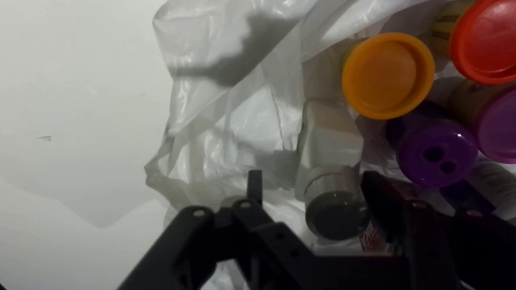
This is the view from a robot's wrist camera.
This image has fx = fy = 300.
estimated width of the orange-lidded jar near (387, 76) - 5 centimetres
estimated depth of the orange-lidded jar near (387, 76) - 17 centimetres
est. distance the orange-lidded jar near (387, 76) to the dark purple container near (437, 153) - 6 centimetres
